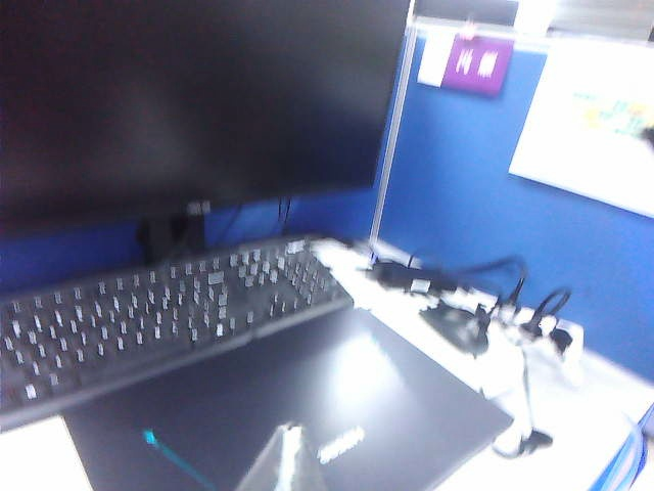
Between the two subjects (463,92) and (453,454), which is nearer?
(453,454)

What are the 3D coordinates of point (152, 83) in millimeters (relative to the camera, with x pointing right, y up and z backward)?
(-181, 162, -463)

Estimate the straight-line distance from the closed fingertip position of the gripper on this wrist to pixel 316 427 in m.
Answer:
0.35

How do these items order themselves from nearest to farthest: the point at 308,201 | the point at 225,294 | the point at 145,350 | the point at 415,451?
the point at 415,451
the point at 145,350
the point at 225,294
the point at 308,201

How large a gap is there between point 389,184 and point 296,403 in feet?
2.15

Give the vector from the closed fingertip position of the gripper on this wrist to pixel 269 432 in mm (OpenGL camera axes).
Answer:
(-49, -125, -315)

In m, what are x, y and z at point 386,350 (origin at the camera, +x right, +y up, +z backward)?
(0.060, -0.121, -0.544)

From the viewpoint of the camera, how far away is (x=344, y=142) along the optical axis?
0.67 metres

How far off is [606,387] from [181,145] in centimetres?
66.0

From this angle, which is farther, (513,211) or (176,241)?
(513,211)

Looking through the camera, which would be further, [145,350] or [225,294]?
[225,294]

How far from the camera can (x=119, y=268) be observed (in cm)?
65.0

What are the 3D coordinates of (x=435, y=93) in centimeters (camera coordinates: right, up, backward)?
(18.7, 28.7, -87.1)

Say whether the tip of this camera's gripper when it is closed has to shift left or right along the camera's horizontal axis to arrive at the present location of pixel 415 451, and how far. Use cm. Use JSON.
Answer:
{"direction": "right", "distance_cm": 8.1}

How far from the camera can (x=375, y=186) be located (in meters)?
1.01

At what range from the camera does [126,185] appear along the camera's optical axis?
1.616ft

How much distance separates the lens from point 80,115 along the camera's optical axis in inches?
17.09

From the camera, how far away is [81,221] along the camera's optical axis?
48.0 cm

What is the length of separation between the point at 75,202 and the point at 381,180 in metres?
0.66

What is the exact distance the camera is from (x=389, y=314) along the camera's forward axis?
2.179 ft

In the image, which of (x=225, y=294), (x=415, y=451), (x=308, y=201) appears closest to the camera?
(x=415, y=451)

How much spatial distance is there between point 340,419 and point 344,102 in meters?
0.41

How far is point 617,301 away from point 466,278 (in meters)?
0.27

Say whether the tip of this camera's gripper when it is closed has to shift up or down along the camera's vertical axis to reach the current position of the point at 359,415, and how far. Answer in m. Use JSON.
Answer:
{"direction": "down", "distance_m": 0.124}

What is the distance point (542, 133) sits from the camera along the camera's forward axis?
0.74 meters

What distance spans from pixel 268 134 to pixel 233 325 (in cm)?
23.8

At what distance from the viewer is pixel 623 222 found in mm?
684
